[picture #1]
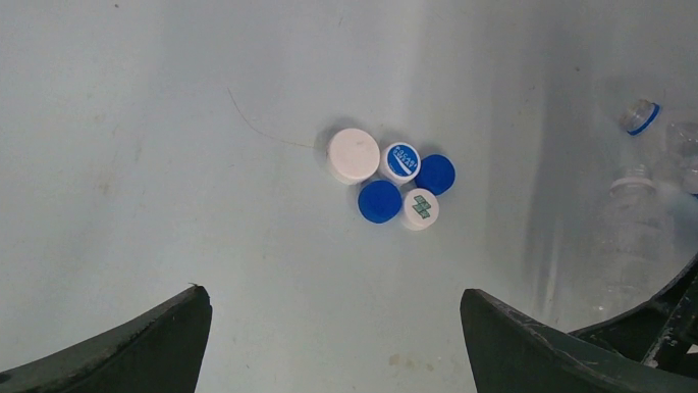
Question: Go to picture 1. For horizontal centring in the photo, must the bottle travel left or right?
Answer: left

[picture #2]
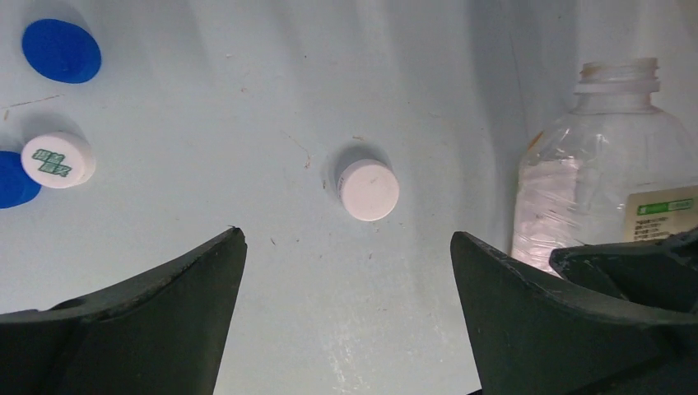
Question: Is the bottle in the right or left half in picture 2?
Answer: right

